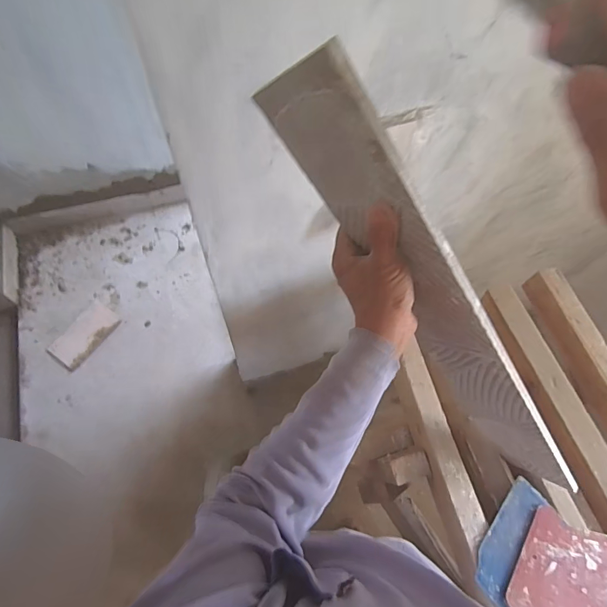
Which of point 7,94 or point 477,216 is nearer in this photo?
point 477,216

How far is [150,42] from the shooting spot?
1.082ft

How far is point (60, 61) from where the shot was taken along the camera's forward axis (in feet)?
4.100

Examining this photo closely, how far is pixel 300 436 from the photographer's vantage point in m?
0.341

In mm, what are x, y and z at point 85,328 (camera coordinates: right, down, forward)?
(-829, 97, 1432)

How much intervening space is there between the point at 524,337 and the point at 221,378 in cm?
99.5

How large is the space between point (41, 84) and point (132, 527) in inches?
57.01

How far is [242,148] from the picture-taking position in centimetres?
45.7

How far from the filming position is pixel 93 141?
1474mm

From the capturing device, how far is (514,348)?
2.131ft

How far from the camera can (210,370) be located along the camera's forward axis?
1375 millimetres

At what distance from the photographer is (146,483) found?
1223 millimetres

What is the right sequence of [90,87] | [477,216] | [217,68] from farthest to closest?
[90,87] → [477,216] → [217,68]

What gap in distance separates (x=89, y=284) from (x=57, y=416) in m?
0.526

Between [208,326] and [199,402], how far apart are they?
29.7 centimetres

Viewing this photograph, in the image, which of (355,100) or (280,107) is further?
(280,107)

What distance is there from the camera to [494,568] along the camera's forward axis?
1.648 feet

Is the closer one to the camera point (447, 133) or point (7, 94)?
point (447, 133)

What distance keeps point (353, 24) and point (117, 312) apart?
138.3cm

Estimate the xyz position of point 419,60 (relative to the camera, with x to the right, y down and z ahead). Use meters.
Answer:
(0.122, -0.260, 0.447)

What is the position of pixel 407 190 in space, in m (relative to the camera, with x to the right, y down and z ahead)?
(0.070, -0.077, 0.282)

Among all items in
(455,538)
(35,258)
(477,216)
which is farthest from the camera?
(35,258)

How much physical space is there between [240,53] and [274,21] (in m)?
0.040
